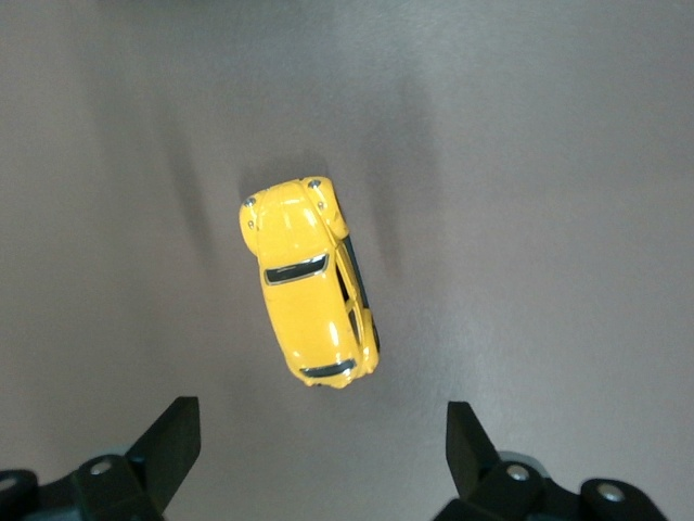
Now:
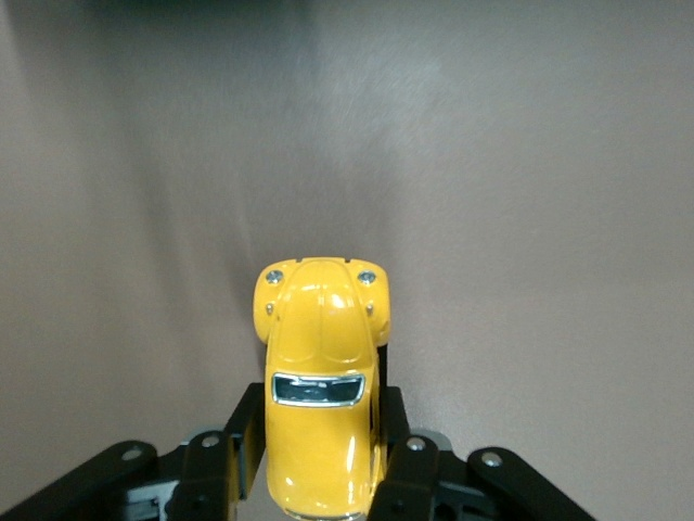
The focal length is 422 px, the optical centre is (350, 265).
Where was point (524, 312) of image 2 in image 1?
[589, 209]
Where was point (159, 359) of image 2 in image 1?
[231, 263]
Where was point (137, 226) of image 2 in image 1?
[204, 134]
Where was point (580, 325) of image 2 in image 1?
[649, 222]
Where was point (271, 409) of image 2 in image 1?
moved
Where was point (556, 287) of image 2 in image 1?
[625, 182]
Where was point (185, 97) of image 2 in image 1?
out of view
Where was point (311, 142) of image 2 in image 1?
[371, 38]
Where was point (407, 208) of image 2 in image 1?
[469, 104]
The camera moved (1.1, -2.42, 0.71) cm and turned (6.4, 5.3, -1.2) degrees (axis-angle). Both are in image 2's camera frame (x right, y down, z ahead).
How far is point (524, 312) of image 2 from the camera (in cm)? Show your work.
Match in image 1: (589, 209)
Lens distortion: small
Without the rotation = (589, 209) rotated by (-6.4, -5.3, 1.2) degrees = (539, 262)
Disparity in y = 262 - 312 = -50 px
Pixels from centre = 262 - 265 = -3 px
Depth = (focal length * move down - pixels from centre * move ahead) / disparity = (422 * (-2.42) - (-3) * 0.71) / (-50) = (-1021.24 - (-2.13)) / (-50) = -1019.11 / (-50) = 20.4 cm
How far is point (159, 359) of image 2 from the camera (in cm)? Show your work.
Match in image 1: (231, 263)
Lens distortion: small
Without the rotation = (231, 263) rotated by (-6.4, -5.3, 1.2) degrees = (186, 308)
Disparity in y = 308 - 359 = -51 px
Pixels from centre = 308 - 265 = 43 px
Depth = (focal length * move down - pixels from centre * move ahead) / disparity = (422 * (-2.42) - 43 * 0.71) / (-51) = (-1021.24 - 30.53) / (-51) = -1051.77 / (-51) = 20.6 cm
